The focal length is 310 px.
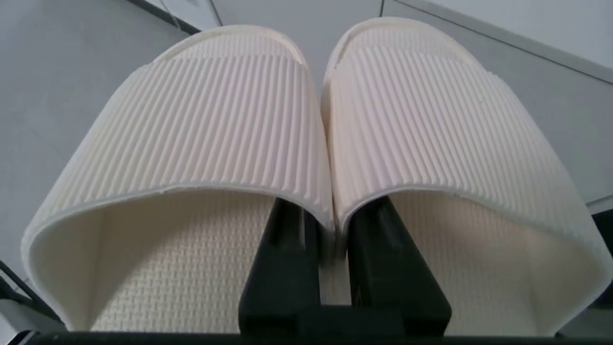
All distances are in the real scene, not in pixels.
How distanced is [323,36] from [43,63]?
1623 millimetres

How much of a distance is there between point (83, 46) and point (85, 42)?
0.067 ft

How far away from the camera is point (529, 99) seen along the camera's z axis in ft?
0.85

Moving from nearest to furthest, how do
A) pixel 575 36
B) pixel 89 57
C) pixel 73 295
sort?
pixel 73 295, pixel 575 36, pixel 89 57

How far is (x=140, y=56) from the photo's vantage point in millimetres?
1332

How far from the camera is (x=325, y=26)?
0.34 metres

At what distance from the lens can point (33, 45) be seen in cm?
144.9

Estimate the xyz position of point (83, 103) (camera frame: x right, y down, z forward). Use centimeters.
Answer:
(-91.5, -29.0, 129.9)

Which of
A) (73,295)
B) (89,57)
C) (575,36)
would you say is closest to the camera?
(73,295)

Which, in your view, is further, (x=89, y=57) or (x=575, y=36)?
(x=89, y=57)

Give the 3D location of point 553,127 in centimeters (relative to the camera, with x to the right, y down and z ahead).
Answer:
(21.8, -3.9, 26.8)

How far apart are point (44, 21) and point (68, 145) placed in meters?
0.72

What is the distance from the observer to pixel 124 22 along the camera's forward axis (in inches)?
55.33

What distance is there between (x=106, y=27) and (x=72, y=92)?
0.34 m

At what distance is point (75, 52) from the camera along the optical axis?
139.4cm

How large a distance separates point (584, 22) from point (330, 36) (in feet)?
0.72

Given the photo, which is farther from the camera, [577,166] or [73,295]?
[577,166]

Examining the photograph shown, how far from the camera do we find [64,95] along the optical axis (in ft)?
4.36

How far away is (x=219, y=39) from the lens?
6.99 inches

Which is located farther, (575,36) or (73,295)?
(575,36)

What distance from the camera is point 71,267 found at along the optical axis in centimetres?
11.9

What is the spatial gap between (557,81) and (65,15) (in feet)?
6.36

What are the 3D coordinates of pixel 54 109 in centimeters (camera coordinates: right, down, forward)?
(-105.1, -26.6, 131.5)
